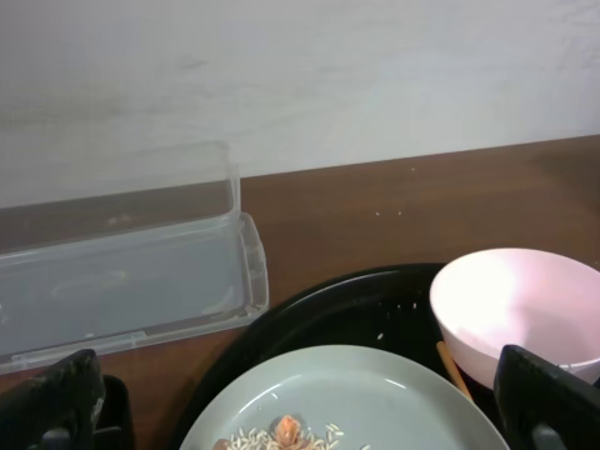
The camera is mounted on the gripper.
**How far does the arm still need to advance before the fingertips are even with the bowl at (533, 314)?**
approx. 185 millimetres

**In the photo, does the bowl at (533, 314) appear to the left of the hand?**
no

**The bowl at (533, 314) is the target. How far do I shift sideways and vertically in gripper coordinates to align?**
right 182 millimetres and down 130 millimetres

